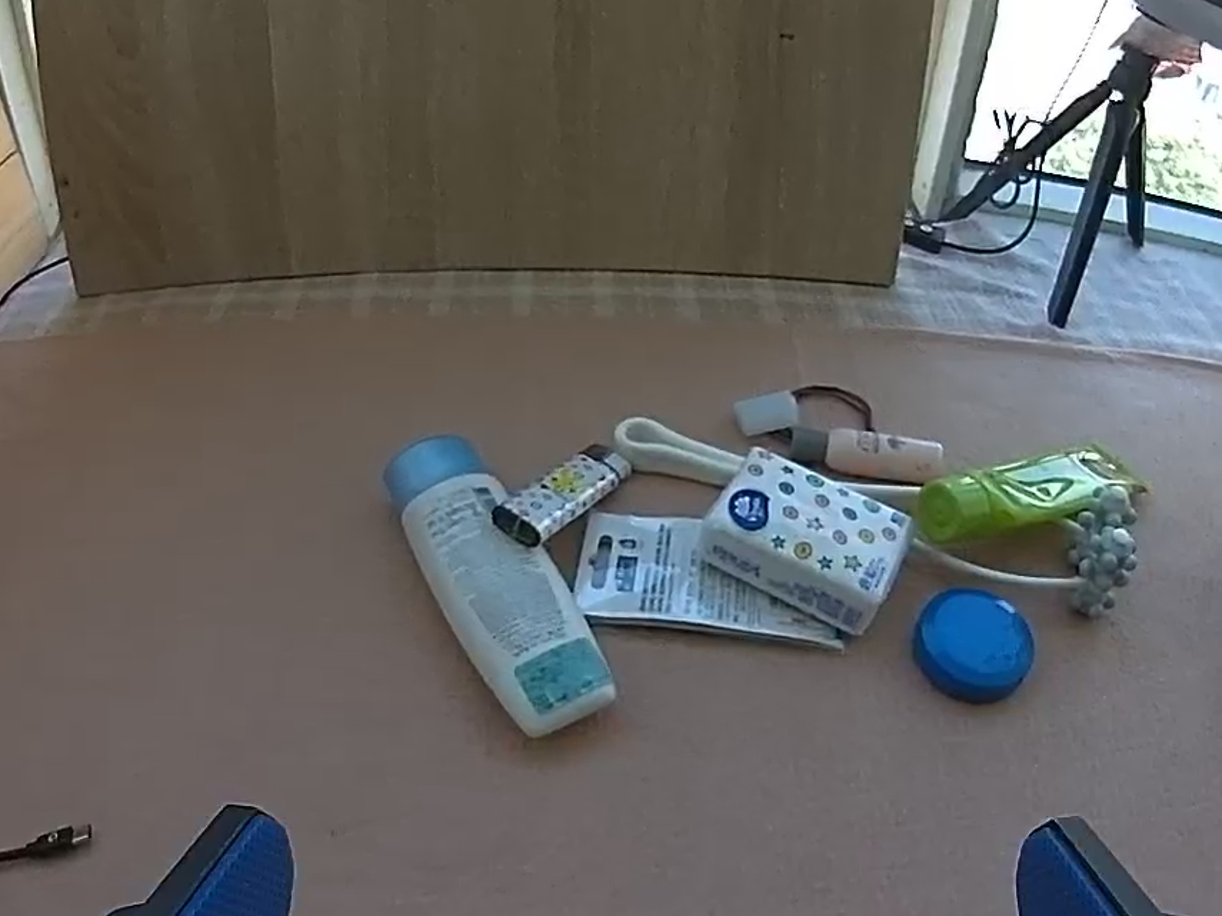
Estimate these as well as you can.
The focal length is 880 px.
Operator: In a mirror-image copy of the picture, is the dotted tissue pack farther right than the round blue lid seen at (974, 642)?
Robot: yes
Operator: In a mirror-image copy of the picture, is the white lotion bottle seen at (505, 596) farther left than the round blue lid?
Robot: no
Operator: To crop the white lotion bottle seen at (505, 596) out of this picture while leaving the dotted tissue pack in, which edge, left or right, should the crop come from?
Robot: left
